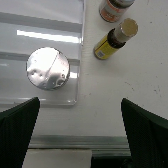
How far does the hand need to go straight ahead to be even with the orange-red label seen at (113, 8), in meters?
roughly 0.233 m

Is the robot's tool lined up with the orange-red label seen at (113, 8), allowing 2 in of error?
no

